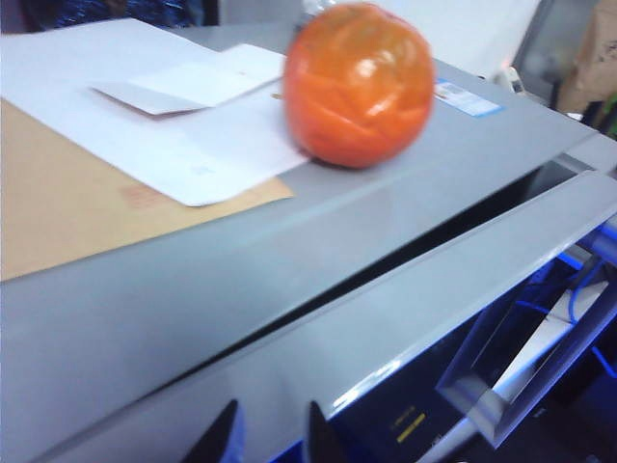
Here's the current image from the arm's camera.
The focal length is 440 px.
**Question:** How far across, left or right, is the glossy orange from the jaws?
(A) right: 2.6 cm (B) left: 2.6 cm
**Answer:** (A)

**Question:** How far forward is the white paper sheet near [200, 156], measured from the fingertips along where the gripper points?
(A) 28.0 cm (B) 13.7 cm
**Answer:** (B)

**Question:** Can you see if the white paper sheet near [200, 156] is left of the fingertips?
(A) Yes (B) No
**Answer:** (A)

**Question:** What is the vertical displacement of the glossy orange from the gripper axis in the end effector's frame?
(A) down: 4.7 cm (B) up: 4.7 cm
**Answer:** (B)

**Question:** Need the left-right offset of the brown envelope near [71, 207] wrt the fingertips.
(A) right: 8.5 cm (B) left: 8.5 cm
**Answer:** (B)

